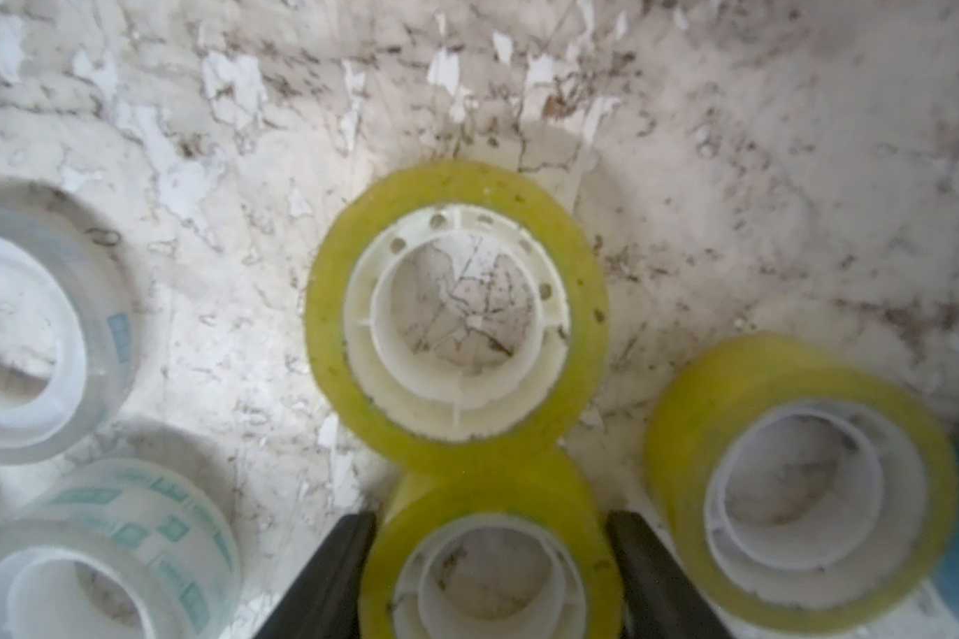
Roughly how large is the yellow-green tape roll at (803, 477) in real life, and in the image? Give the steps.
Real size ~ 4.4 cm
Edge pixels: (734, 614), (853, 370)
Size in pixels = sqrt((853 - 734)**2 + (614 - 370)**2) = 271 px
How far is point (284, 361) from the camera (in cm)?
9.3
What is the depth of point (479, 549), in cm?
9.8
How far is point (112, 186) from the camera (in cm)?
8.9
